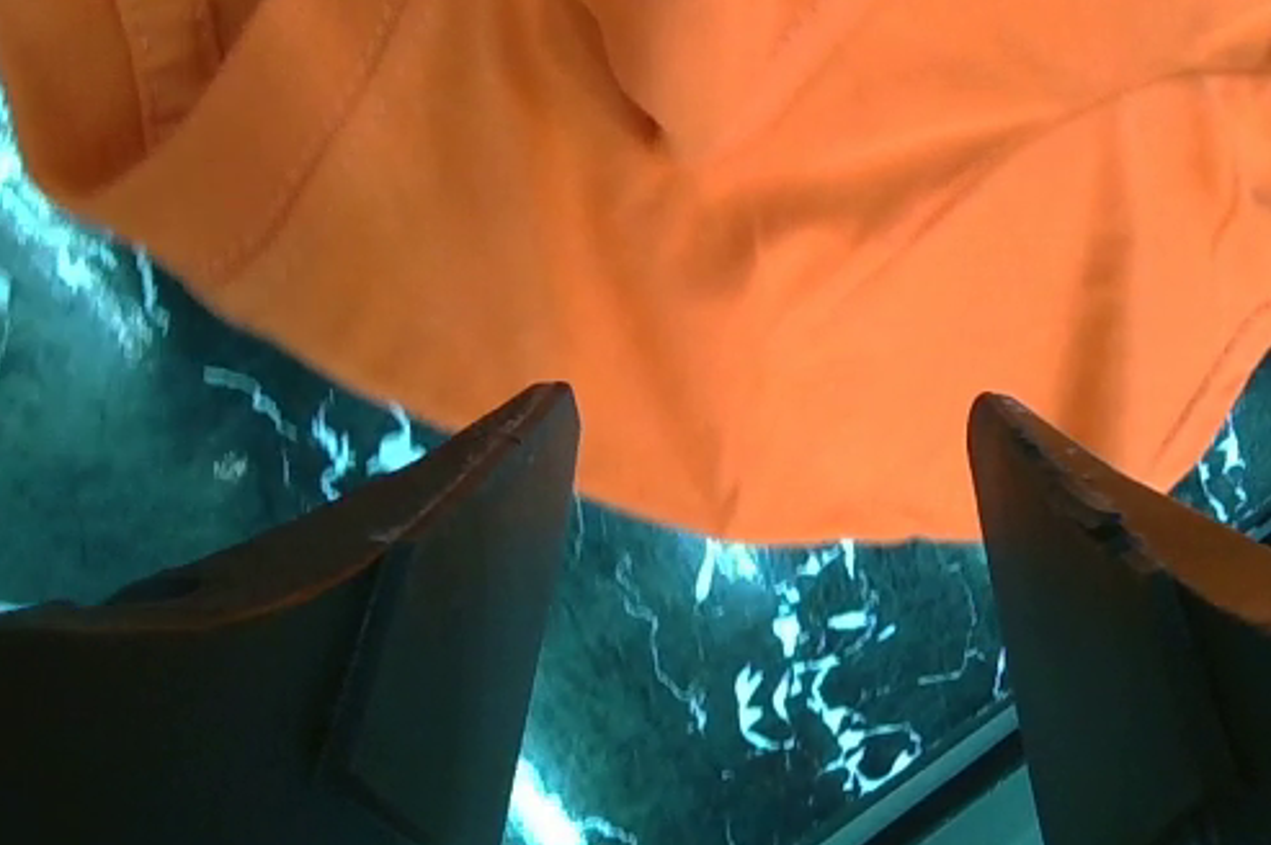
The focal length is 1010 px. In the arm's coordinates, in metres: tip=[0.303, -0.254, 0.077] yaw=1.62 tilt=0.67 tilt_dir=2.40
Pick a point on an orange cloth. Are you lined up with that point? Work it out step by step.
Orange cloth: pixel (790, 55)
Going straight down, the gripper lands at: (633, 282)
Error right in the image ≈ 0.031 m
Error up in the image ≈ 0.042 m
Image right, in the arm's axes = (cos(yaw), sin(yaw)) = (cos(1.62), sin(1.62)) = (-0.049, 0.999)
Image up, in the arm's axes = (-sin(yaw), cos(yaw)) = (-0.999, -0.049)
Move = error right × image right + error up × image up = 0.031 × (-0.049, 0.999) + 0.042 × (-0.999, -0.049) = (-0.043, 0.029) m
New position = tip + move = (0.303, -0.254) + (-0.043, 0.029) = (0.260, -0.225) m
Distance to move = √((-0.043)² + 0.029²) = 0.052 m
Lined up (within 0.02 m)? 0.052 ≥ 0.02, so no
